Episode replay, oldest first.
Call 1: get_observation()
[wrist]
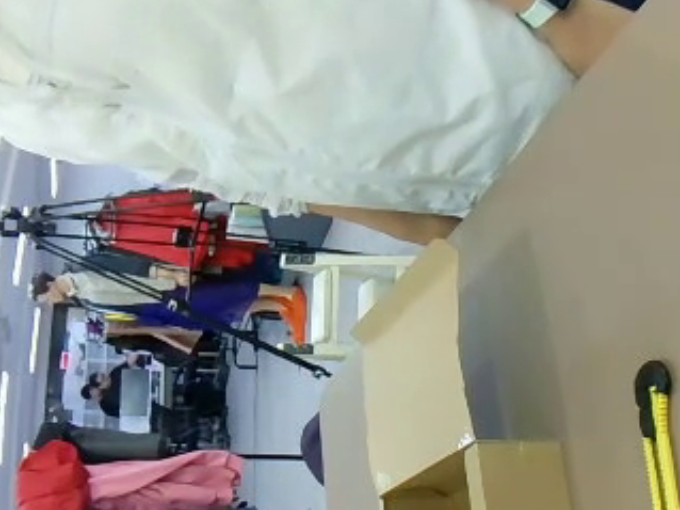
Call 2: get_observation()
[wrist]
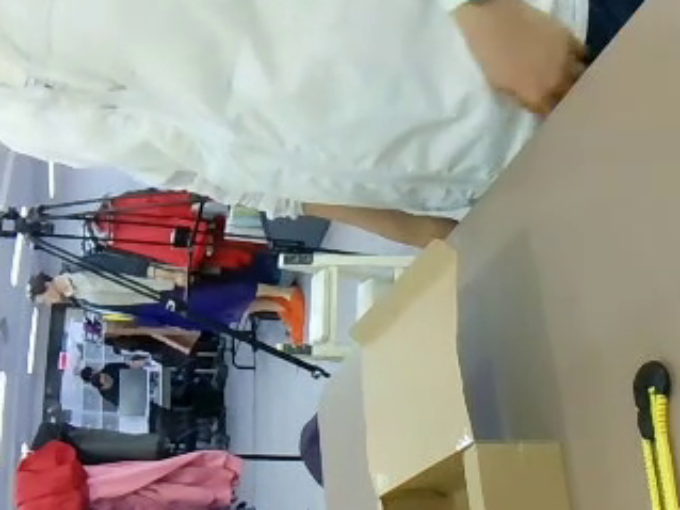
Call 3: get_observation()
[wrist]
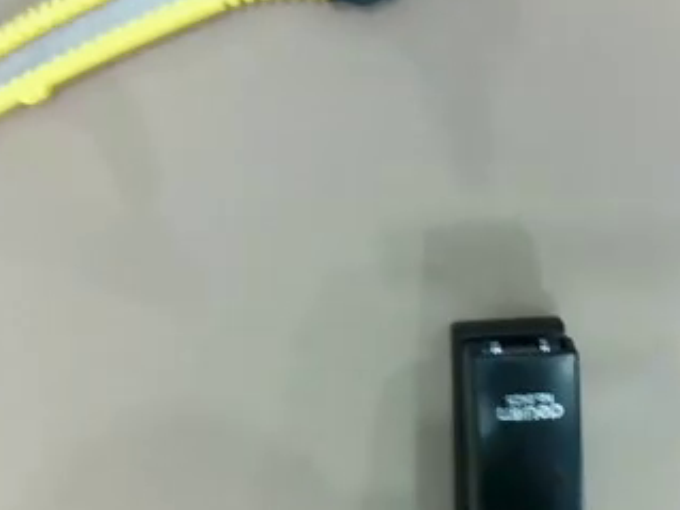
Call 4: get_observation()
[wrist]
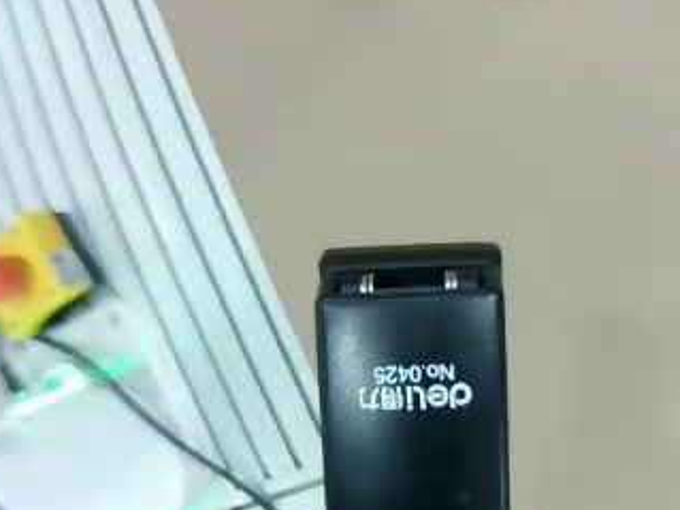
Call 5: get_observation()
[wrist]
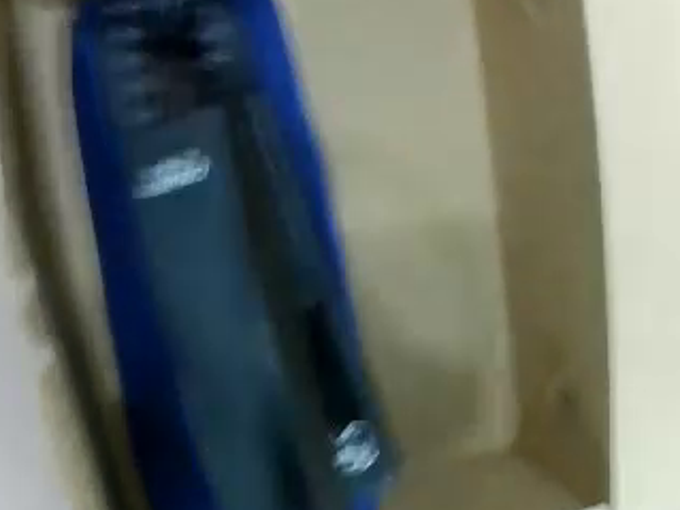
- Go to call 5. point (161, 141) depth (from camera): 18.5 cm
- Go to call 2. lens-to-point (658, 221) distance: 54.1 cm
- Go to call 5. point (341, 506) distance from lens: 24.0 cm
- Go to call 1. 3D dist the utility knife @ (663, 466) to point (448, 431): 21.5 cm
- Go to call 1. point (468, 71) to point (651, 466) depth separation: 25.1 cm
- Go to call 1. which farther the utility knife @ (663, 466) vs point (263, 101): point (263, 101)
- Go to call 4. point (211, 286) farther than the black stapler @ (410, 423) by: 48.7 cm
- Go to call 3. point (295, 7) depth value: 20.6 cm
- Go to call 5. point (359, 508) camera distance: 24.9 cm
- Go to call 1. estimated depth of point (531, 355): 69.6 cm
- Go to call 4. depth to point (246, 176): 42.2 cm
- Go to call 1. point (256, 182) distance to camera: 85.0 cm
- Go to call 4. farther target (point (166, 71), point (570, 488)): point (166, 71)
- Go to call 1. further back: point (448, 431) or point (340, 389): point (340, 389)
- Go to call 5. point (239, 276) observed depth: 19.8 cm
